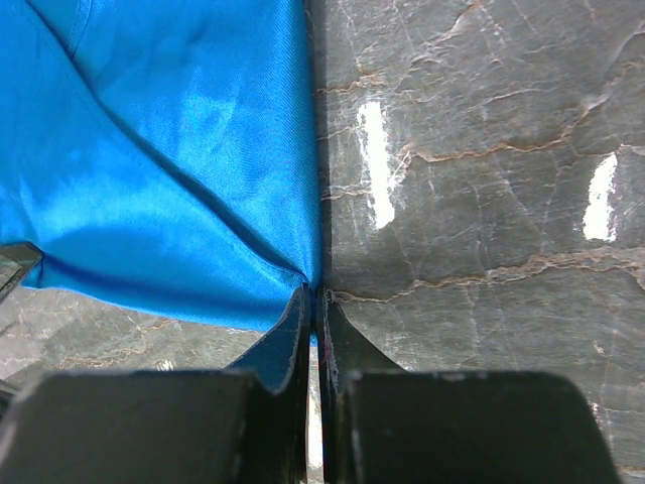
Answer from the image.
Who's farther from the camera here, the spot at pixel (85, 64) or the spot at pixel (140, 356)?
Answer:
The spot at pixel (140, 356).
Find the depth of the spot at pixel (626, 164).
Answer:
94 mm.
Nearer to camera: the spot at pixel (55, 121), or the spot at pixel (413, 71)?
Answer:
The spot at pixel (413, 71).
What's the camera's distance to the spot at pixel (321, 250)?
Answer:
144 mm.
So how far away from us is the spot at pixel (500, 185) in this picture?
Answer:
109 mm.
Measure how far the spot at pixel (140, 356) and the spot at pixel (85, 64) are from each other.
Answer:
163 mm.
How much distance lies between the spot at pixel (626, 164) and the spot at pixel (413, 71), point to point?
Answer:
58 mm.
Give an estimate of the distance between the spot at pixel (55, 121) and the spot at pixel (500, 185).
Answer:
196 mm.
